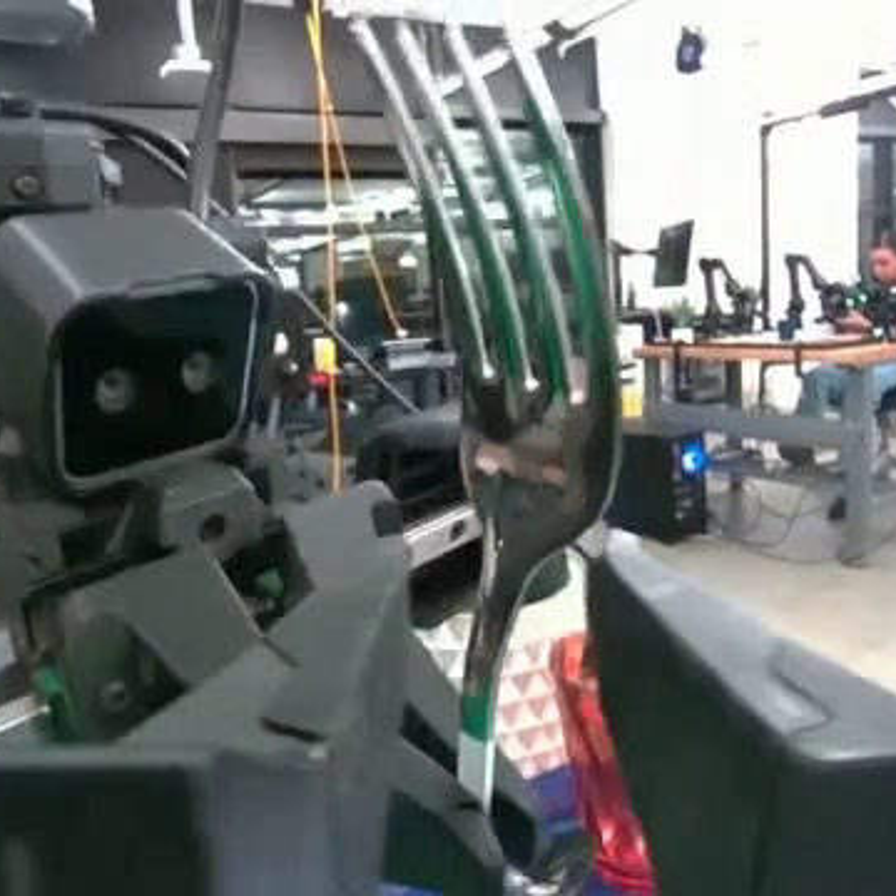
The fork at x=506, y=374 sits 2.8 cm from the gripper's fingertips.
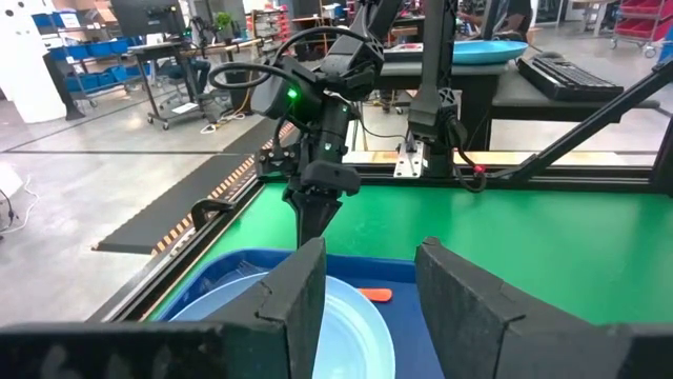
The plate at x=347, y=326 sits 29.0 cm from the gripper's fingertips.
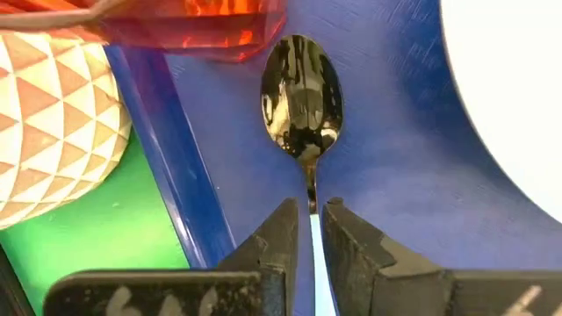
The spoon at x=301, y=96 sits 6.0 cm from the gripper's fingertips.
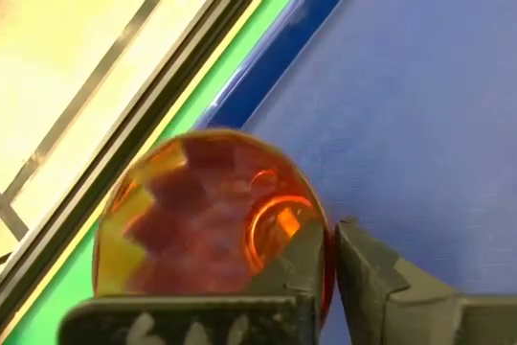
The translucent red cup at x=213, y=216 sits 4.6 cm from the gripper's fingertips.
